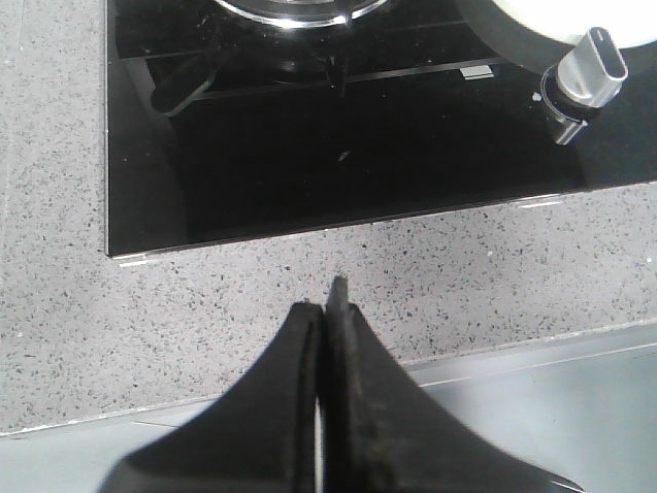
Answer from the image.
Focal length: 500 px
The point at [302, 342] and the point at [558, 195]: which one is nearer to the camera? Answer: the point at [302, 342]
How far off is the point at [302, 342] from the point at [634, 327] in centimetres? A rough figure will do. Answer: about 26 cm
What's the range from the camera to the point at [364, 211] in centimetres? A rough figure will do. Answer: about 30 cm
